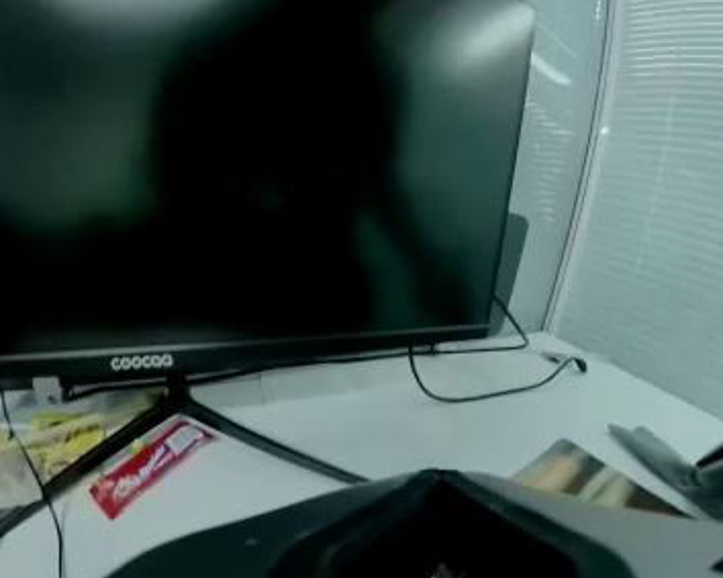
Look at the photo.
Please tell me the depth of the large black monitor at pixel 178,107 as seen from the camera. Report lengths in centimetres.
17.5 cm.
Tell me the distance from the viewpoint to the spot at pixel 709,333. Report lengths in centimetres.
35.0 cm.
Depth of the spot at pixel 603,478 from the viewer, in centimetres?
22.4 cm.
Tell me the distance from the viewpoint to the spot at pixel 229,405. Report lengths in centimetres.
33.1 cm.
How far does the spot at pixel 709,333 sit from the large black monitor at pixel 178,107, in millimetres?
806 mm.
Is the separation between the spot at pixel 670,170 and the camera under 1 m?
Yes.
